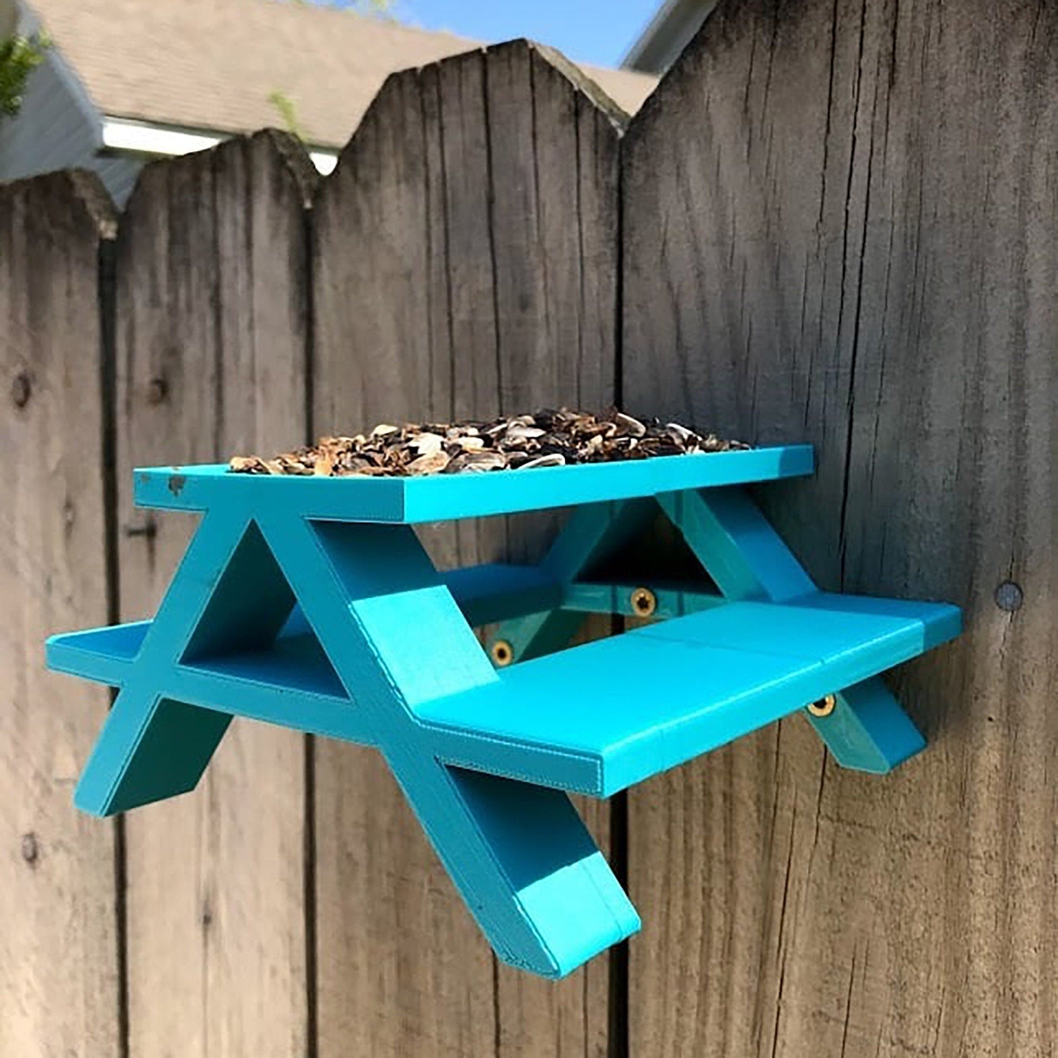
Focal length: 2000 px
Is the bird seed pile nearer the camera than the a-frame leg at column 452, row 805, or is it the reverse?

the a-frame leg

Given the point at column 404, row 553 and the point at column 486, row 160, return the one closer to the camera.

the point at column 404, row 553

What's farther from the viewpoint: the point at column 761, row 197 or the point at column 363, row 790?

the point at column 363, row 790

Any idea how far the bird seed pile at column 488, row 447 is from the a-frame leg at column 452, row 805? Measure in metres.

0.117 meters

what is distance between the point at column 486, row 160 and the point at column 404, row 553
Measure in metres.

0.212 meters

